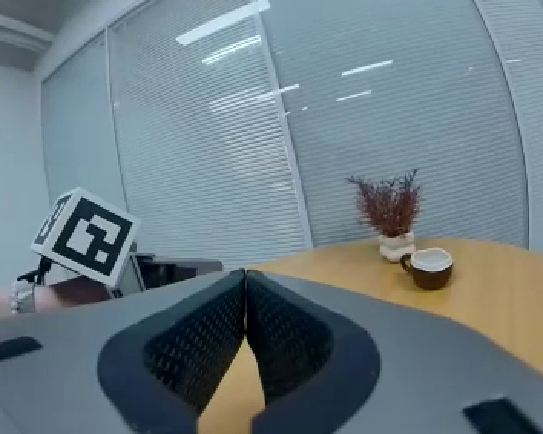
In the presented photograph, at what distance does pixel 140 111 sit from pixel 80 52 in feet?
3.032

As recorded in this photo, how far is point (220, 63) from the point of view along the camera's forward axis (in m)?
0.934

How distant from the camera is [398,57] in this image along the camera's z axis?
2.463 ft

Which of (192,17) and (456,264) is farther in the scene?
(192,17)

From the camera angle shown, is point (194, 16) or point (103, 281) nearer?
point (103, 281)

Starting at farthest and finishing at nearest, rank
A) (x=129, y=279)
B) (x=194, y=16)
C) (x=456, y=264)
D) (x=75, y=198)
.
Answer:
(x=194, y=16) > (x=456, y=264) > (x=129, y=279) > (x=75, y=198)

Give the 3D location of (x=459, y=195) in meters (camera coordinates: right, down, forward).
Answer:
(0.779, -0.051, 0.834)

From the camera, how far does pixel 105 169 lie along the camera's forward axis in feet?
4.131

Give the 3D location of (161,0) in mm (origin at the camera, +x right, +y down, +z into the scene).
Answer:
(-650, -1254, 900)

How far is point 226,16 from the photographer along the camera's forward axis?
860 mm

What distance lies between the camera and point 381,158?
88.2cm

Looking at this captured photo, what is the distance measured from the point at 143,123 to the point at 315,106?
0.943 metres

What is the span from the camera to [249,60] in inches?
35.48

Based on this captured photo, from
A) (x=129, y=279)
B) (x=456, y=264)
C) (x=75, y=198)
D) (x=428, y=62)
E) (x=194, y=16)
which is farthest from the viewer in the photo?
(x=194, y=16)

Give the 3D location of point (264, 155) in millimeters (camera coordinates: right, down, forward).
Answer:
(-29, -270, 1000)

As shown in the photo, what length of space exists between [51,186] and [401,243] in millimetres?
2390

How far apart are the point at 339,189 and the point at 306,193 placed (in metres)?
0.144

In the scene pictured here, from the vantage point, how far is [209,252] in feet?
3.897

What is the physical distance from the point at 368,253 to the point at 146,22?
65.94 inches

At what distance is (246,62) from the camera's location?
35.66 inches

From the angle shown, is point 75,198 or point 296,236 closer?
point 75,198

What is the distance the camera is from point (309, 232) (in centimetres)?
102.6

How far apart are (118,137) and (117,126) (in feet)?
0.230
